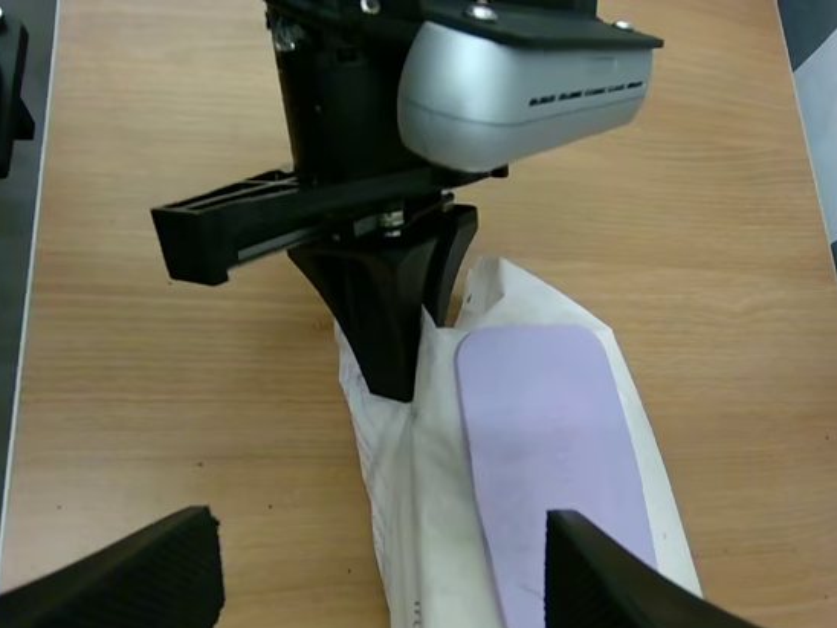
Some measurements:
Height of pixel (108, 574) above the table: 171 millimetres
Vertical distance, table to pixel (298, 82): 118 millimetres
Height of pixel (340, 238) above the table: 84 millimetres
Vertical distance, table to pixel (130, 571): 168 millimetres
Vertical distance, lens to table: 267 millimetres
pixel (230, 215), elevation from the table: 120 millimetres
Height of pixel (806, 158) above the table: 0 millimetres
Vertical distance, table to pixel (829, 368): 0 millimetres
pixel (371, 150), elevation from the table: 114 millimetres
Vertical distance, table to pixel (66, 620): 180 millimetres
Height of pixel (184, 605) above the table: 149 millimetres
